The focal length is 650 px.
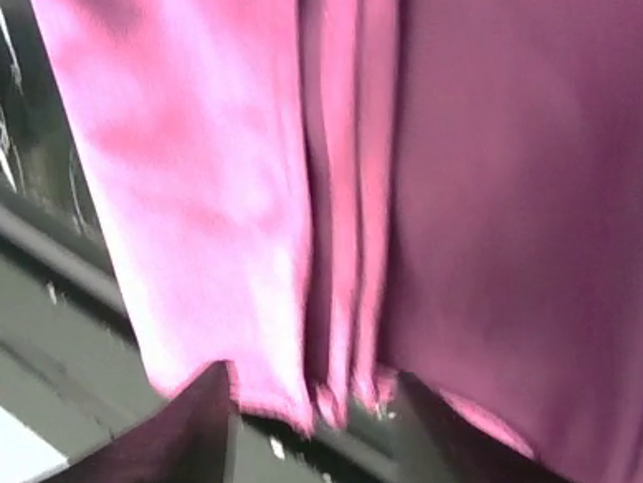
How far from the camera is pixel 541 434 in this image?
15.5 centimetres

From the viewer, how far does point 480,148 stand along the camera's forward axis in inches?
5.28

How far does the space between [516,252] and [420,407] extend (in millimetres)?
45

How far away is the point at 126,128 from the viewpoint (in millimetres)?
178

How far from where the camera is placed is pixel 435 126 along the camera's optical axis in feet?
0.453

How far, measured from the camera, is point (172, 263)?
0.192m

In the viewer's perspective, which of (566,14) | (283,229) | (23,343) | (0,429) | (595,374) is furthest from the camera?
(0,429)

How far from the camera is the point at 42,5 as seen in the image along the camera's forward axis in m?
0.173

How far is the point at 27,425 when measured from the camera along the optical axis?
340 millimetres

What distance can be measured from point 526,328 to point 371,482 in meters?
0.092

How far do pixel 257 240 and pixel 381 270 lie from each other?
0.037m

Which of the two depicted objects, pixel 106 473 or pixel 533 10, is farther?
pixel 533 10

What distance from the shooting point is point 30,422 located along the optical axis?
13.16 inches

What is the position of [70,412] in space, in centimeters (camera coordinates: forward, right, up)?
(30.1, -12.0, -8.2)

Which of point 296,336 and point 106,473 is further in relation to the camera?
point 296,336

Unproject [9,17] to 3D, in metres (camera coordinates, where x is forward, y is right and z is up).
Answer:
(0.197, -0.093, 0.067)

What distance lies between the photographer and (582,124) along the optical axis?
0.400 ft

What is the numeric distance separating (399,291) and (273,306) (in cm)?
4.0

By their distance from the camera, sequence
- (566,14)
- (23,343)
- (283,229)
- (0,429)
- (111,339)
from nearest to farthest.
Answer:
(566,14) → (283,229) → (111,339) → (23,343) → (0,429)

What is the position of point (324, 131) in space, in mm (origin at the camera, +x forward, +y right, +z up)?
(150, 1, 25)

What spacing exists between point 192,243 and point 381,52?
8.1cm

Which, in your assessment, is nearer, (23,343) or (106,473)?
(106,473)

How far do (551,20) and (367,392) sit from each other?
0.356 ft
